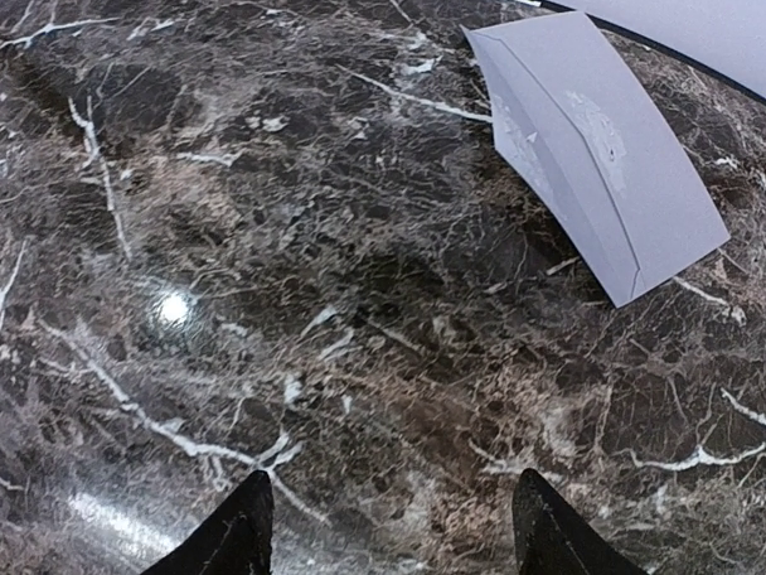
which direction should the robot hand go, and how much, to face the grey envelope at pixel (581, 130) straight on
[1] left by 13 cm, down by 6 cm
[2] left by 13 cm, up by 6 cm
[3] right by 13 cm, down by 6 cm
[4] right by 13 cm, up by 6 cm
4
How far is the grey envelope at pixel (581, 130) from me, looking through this camera?
[1] 16 cm
[2] 10 cm
[3] 26 cm
3
